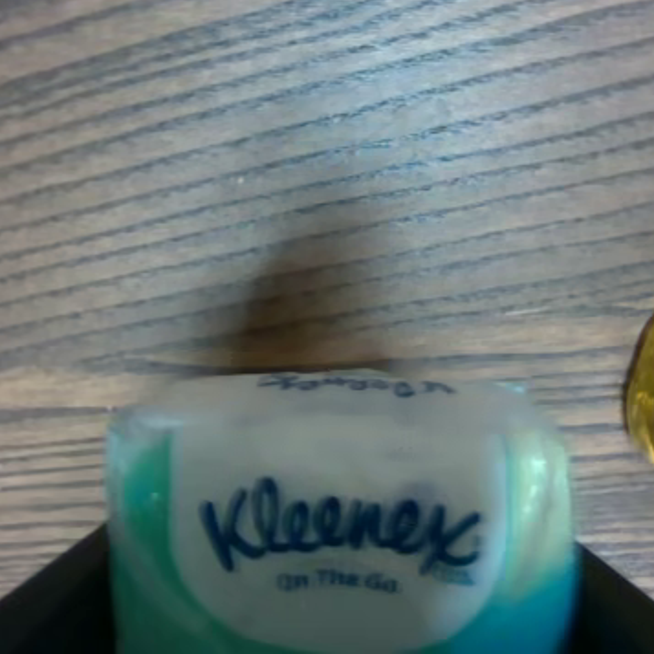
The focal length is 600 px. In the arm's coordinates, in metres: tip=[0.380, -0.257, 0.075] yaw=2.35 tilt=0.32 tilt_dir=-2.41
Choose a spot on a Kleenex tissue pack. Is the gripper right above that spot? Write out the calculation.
Kleenex tissue pack: at (339, 501)
Where the gripper would land: (325, 535)
Offset right in the picture ≈ 0.001 m
Offset up in the picture ≈ 0.017 m
Picture right, in the arm's axes = (cos(yaw), sin(yaw)) = (cos(2.35), sin(2.35)) = (-0.703, 0.711)
Picture up, in the arm's axes = (-sin(yaw), cos(yaw)) = (-0.711, -0.703)
Move = offset right * picture right + offset up * picture up = 0.001 * (-0.703, 0.711) + 0.017 * (-0.711, -0.703) = (-0.013, -0.011) m
New position = tip + move = (0.380, -0.257) + (-0.013, -0.011) = (0.367, -0.268) m
Distance to move = sqrt((-0.013)^2 + (-0.011)^2) = 0.017 m
Lined up (within 0.02 m)? 0.017 < 0.02, so yes
